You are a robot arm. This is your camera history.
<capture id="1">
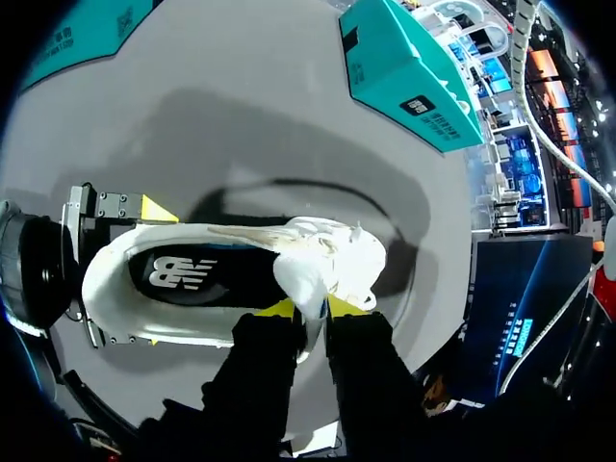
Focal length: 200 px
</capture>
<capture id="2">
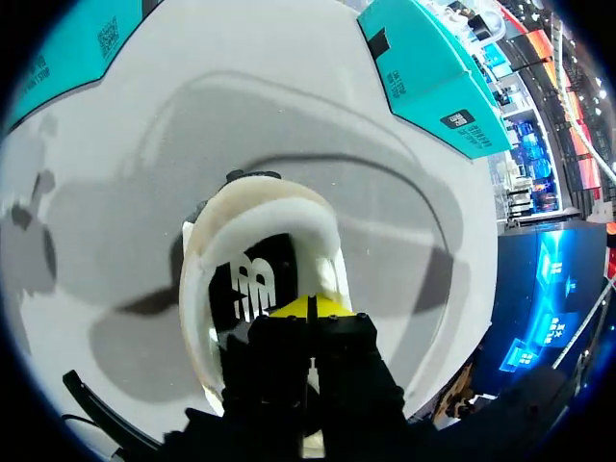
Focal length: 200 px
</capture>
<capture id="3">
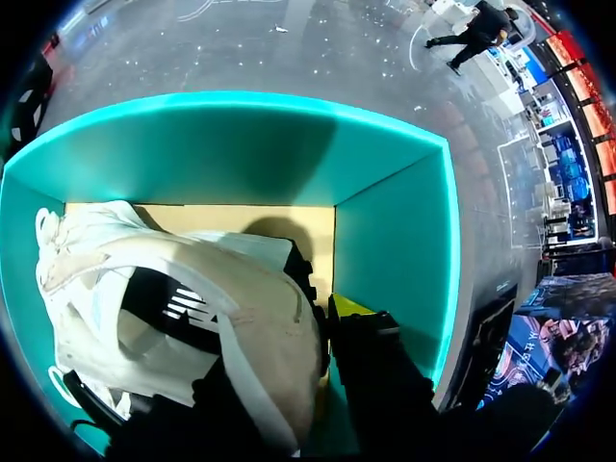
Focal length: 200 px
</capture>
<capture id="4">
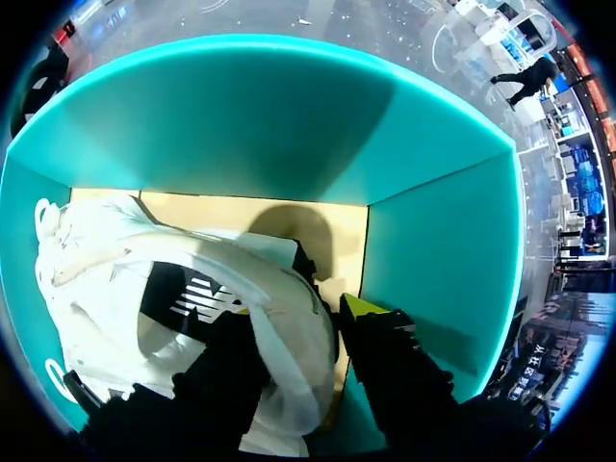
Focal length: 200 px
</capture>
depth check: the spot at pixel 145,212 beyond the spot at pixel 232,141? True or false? True.
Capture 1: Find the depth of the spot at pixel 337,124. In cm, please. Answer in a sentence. As far as I can tell, the spot at pixel 337,124 is 27.8 cm from the camera.
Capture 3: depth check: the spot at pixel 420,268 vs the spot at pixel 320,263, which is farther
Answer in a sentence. Seen from the camera, of the spot at pixel 420,268 and the spot at pixel 320,263 the further one is the spot at pixel 320,263.
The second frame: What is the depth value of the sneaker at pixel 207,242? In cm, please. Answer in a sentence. The range from the camera to the sneaker at pixel 207,242 is 6.9 cm.
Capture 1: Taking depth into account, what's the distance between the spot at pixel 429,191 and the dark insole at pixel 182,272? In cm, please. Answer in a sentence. Measured point to point, the spot at pixel 429,191 and the dark insole at pixel 182,272 are 48.2 cm apart.
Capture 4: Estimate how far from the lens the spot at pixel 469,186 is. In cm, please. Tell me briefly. The spot at pixel 469,186 sits 6.9 cm from the camera.
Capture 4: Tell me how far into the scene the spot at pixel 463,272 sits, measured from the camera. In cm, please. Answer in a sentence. The spot at pixel 463,272 has a depth from the camera of 6.9 cm.
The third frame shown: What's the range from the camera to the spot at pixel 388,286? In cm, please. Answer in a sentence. As far as I can tell, the spot at pixel 388,286 is 10.8 cm from the camera.
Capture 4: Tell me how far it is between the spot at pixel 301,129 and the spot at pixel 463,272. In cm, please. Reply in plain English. Straight-line distance, the spot at pixel 301,129 to the spot at pixel 463,272: 8.7 cm.
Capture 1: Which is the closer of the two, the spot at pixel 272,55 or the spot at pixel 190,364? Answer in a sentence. Of the spot at pixel 272,55 and the spot at pixel 190,364, the lower depth value goes to the spot at pixel 190,364.
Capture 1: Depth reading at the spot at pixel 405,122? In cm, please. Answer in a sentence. Looking through the camera, the spot at pixel 405,122 is about 35.4 cm away.
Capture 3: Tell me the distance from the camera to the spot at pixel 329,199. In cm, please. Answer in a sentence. The distance from the camera to the spot at pixel 329,199 is 16.5 cm.
